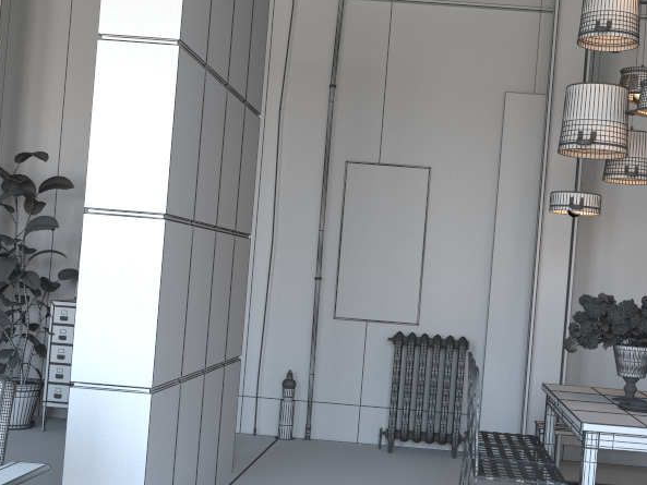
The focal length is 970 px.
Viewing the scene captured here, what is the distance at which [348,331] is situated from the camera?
26.7 ft

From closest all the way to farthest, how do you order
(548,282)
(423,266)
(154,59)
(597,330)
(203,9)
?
(154,59), (203,9), (597,330), (548,282), (423,266)

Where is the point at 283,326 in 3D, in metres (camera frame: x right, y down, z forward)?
(-0.34, 0.71, 8.20)

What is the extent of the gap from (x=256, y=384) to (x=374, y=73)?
2.80 meters

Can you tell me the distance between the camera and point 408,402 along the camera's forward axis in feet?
25.3

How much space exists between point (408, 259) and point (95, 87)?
12.9ft

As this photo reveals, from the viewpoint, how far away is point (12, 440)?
7258 millimetres

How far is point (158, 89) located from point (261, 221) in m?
3.65

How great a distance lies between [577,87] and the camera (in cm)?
553

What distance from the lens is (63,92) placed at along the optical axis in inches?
335

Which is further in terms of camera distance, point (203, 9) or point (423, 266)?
point (423, 266)

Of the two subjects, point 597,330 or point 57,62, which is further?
point 57,62

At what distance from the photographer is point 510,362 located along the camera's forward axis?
7784mm

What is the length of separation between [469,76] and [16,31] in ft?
12.7

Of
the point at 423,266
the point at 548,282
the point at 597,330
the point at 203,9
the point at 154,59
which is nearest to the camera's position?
the point at 154,59

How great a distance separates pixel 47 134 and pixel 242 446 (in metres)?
3.16

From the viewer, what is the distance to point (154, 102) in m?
4.66

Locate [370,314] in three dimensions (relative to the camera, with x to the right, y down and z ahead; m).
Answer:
(0.40, 0.60, 8.10)

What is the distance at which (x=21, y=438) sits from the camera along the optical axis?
737 cm

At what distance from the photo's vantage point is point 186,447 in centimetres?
530

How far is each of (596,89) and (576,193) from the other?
2.27 feet

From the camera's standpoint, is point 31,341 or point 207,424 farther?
point 31,341

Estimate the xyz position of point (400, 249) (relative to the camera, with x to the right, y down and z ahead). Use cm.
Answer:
(65, 6, 809)
